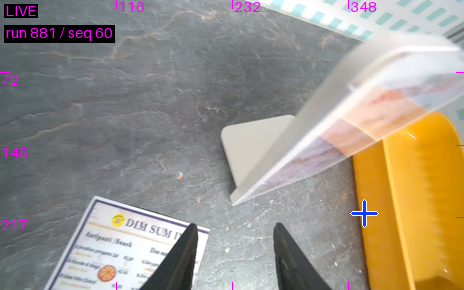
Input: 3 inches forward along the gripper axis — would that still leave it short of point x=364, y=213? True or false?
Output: true
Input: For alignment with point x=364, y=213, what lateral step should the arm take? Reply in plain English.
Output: Measured left/right from the fingertips, point x=364, y=213 sits 9.0 inches right.
